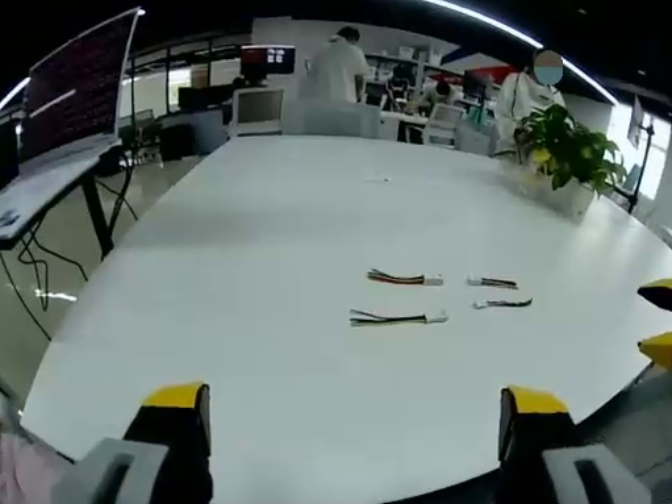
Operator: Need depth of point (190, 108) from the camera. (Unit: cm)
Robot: 375.3
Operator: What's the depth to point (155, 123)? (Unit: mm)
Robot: 3530
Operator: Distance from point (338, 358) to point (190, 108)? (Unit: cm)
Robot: 498.7
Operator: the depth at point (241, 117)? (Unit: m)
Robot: 2.026
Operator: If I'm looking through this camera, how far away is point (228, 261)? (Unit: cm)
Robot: 33.5
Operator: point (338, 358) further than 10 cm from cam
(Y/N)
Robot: Y
